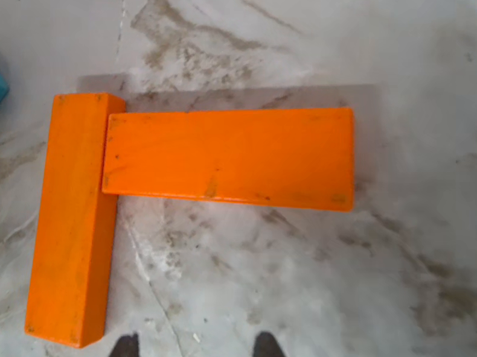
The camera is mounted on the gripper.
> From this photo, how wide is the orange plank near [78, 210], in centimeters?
I'd estimate 3.1 centimetres.
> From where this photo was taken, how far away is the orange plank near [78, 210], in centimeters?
Depth: 15.6 centimetres.
